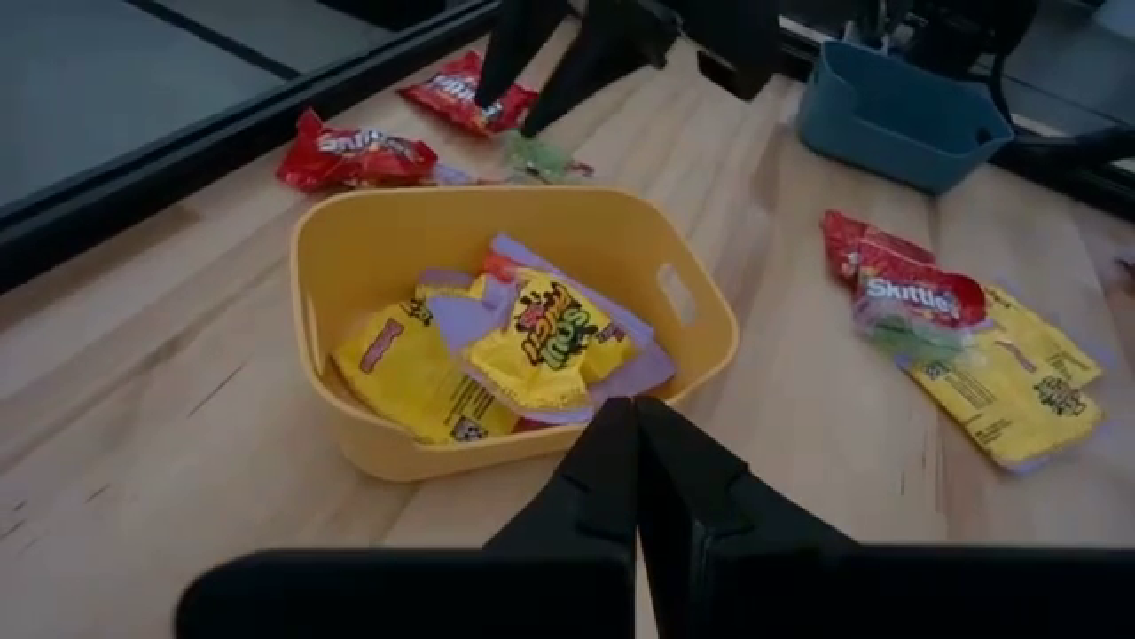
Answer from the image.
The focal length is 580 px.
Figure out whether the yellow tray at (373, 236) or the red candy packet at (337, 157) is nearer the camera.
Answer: yellow tray
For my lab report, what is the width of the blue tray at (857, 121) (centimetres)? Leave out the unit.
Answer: 14.8
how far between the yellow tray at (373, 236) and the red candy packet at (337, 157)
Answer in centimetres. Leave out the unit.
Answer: 10.0
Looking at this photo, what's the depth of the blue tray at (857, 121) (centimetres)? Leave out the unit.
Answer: 44.3
